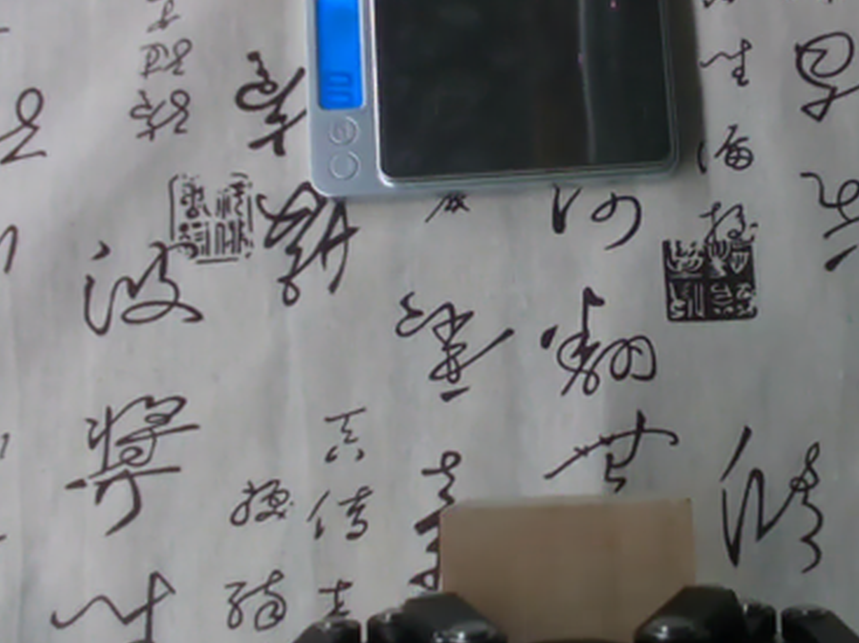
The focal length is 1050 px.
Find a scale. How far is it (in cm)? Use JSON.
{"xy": [492, 54], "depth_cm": 35.6}
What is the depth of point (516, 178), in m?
0.352
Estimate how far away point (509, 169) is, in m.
0.351
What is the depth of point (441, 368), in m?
0.351
